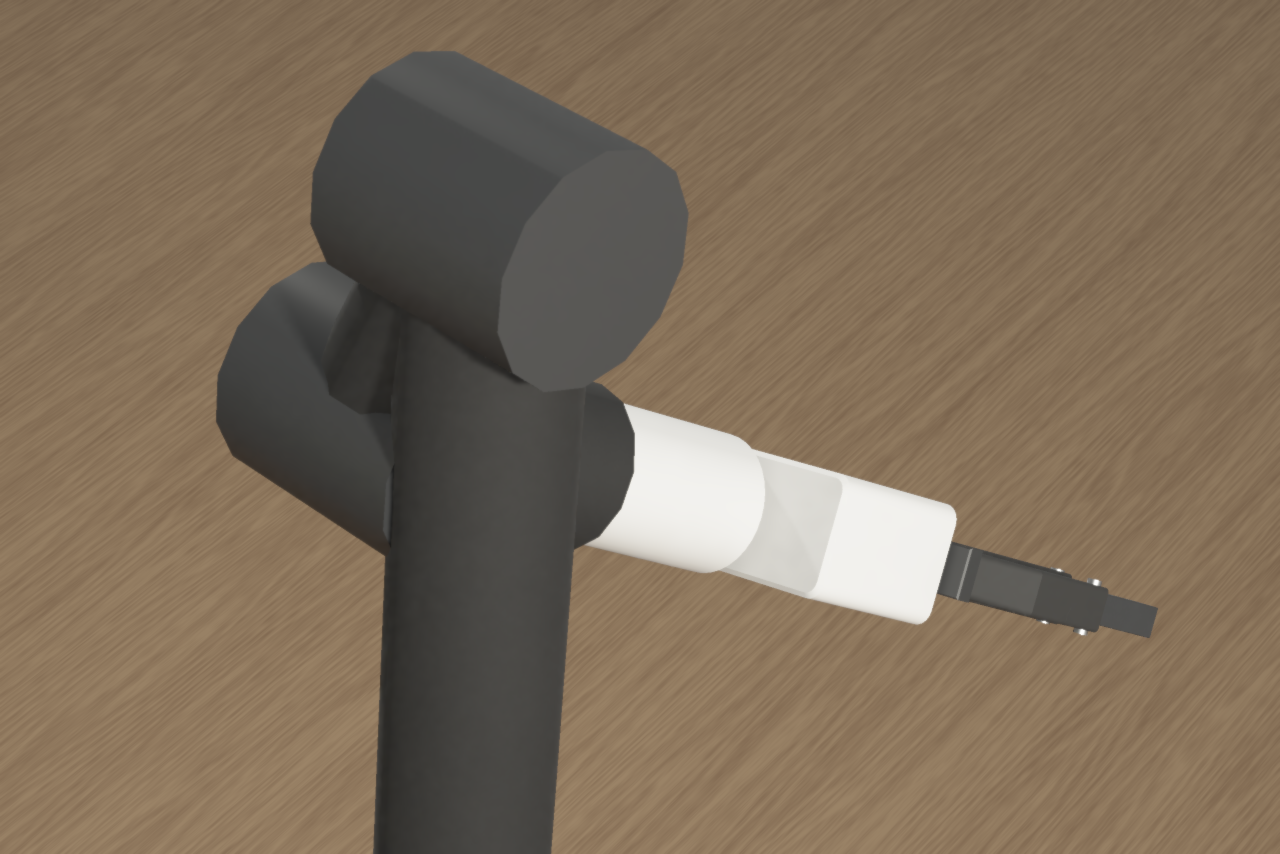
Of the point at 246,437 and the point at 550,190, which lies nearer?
the point at 550,190

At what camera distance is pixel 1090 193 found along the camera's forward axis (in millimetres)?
3030

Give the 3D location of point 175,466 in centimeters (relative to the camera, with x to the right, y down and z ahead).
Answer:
(-39.0, 3.3, 279.4)

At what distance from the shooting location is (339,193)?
2.648 ft

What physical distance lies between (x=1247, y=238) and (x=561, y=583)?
2186 mm

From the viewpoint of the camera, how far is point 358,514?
2.809ft

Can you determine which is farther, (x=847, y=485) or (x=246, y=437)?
(x=847, y=485)

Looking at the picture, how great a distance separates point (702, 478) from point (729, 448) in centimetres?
2.0

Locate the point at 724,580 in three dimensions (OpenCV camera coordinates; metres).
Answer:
(0.067, 0.122, 2.637)

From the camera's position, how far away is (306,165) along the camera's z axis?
314.4cm

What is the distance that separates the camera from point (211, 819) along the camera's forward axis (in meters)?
2.460

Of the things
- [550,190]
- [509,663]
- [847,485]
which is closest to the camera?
[550,190]

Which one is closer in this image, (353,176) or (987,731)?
(353,176)

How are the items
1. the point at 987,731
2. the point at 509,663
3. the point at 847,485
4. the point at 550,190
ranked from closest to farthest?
the point at 550,190
the point at 509,663
the point at 847,485
the point at 987,731

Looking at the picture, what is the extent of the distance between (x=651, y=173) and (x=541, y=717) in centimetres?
16.1

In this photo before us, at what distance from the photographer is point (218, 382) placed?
884 mm

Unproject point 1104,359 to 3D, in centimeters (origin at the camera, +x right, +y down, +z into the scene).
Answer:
(39.6, -5.8, 283.3)

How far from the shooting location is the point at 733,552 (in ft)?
3.154

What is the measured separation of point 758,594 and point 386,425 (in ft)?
5.865

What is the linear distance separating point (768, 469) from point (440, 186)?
21.1 centimetres

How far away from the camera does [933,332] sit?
2.878m

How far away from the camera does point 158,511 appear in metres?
2.748

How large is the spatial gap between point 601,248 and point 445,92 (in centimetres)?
5.5
